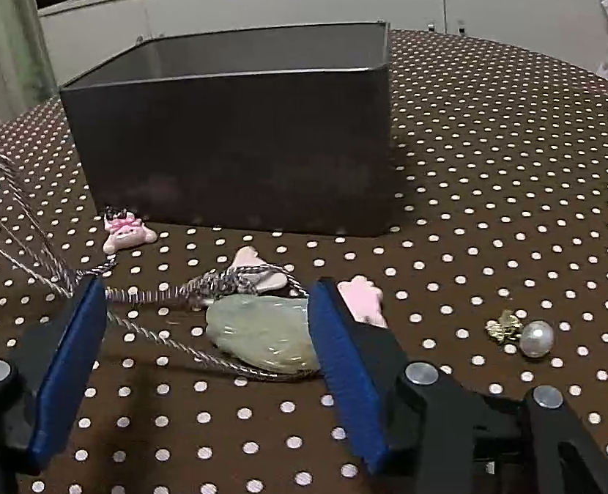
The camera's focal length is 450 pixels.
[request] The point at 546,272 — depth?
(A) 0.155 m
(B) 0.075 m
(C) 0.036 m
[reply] A
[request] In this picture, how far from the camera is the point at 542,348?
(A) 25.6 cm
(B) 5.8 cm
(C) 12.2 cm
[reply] C
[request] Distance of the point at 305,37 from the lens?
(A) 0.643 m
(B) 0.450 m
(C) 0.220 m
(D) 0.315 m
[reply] C
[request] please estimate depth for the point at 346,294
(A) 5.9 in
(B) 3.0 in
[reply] A
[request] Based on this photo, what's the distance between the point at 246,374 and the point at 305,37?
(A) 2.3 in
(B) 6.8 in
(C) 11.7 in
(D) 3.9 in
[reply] B
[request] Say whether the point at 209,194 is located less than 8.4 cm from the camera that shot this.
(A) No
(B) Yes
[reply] A
